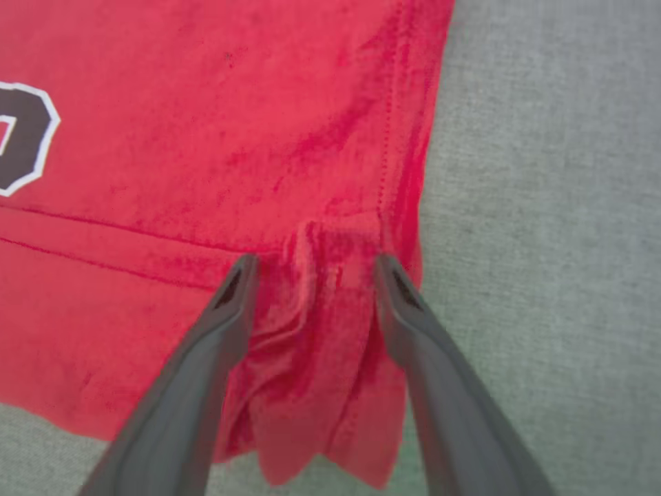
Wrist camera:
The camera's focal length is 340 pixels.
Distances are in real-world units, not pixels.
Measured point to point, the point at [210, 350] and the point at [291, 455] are 2 inches apart.
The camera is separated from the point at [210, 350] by 3 inches.
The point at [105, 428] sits 4 inches from the camera.
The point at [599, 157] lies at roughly 5 inches from the camera.
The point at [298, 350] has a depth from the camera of 4 inches.
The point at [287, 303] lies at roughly 4 inches from the camera.
